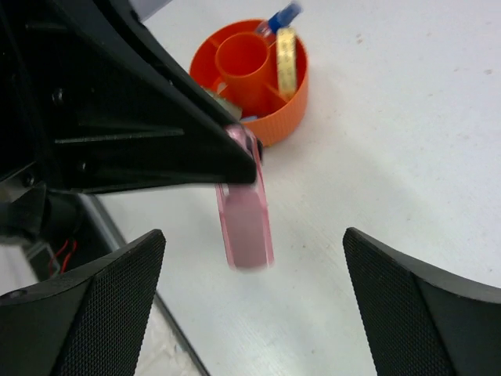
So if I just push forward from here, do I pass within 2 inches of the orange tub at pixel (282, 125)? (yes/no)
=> no
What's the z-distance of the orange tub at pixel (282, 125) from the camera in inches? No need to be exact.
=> The depth at the orange tub at pixel (282, 125) is 15 inches.
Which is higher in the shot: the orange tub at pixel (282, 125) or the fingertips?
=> In the shot, the orange tub at pixel (282, 125) appears higher than the fingertips.
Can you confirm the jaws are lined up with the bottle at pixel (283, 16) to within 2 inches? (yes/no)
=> yes
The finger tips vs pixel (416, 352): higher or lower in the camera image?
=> In the camera image, the finger tips appear higher than pixel (416, 352).
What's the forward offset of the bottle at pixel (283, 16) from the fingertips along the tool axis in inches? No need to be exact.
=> Along the gripper's pointing direction, the bottle at pixel (283, 16) lies ahead of the fingertips by 12 inches.
